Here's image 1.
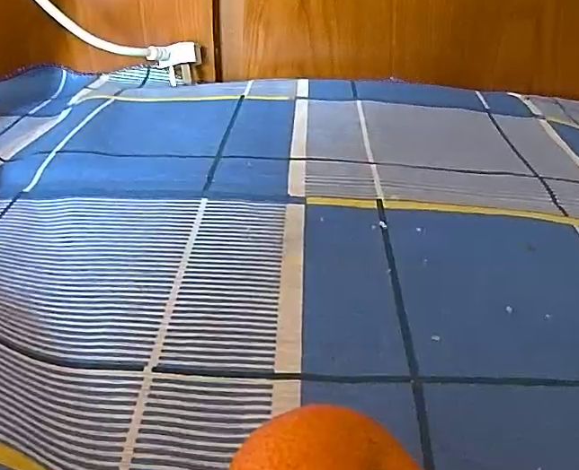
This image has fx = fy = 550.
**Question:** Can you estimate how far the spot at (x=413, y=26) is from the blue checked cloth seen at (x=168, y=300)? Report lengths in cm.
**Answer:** ~35.4 centimeters

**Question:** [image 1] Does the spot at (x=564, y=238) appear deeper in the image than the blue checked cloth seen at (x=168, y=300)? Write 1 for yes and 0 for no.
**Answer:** 1

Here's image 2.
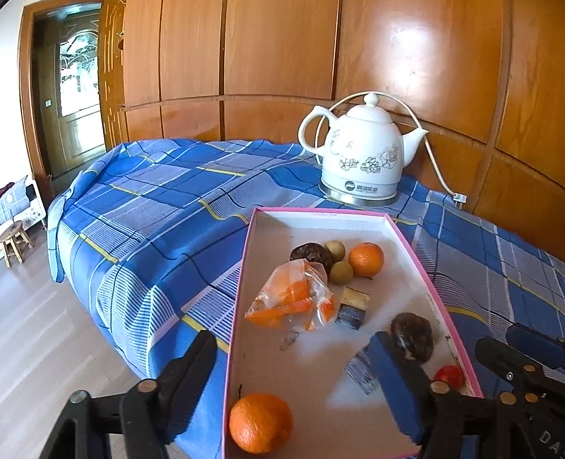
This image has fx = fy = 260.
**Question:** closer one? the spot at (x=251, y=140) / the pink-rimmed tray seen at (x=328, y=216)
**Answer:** the pink-rimmed tray seen at (x=328, y=216)

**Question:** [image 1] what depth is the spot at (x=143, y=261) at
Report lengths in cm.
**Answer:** ~20.2 centimeters

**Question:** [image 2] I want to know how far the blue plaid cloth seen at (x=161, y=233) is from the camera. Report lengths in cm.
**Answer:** ~31.7 centimeters

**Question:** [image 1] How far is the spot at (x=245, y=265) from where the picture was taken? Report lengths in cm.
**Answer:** ~20.2 centimeters

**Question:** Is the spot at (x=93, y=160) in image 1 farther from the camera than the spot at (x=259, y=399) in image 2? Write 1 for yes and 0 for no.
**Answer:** 1

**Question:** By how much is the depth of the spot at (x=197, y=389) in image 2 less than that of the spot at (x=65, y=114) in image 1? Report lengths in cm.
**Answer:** 28.8 centimeters

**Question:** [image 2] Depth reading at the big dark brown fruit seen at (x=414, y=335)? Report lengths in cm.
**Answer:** ~17.0 centimeters

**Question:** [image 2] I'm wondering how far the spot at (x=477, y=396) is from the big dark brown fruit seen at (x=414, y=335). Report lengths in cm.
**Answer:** ~7.7 centimeters

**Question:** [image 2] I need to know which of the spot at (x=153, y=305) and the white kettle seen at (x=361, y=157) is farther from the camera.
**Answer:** the white kettle seen at (x=361, y=157)

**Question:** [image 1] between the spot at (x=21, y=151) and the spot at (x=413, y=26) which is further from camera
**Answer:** the spot at (x=413, y=26)

